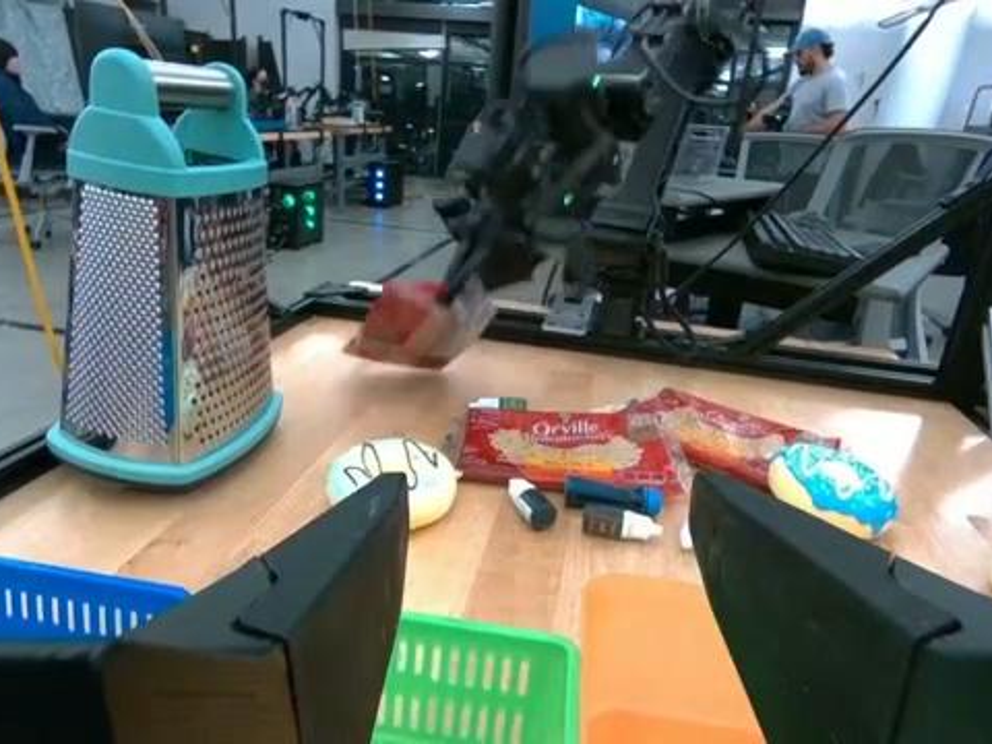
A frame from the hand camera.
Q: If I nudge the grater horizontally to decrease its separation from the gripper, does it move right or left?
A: right
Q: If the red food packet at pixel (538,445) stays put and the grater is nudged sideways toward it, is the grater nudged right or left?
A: right
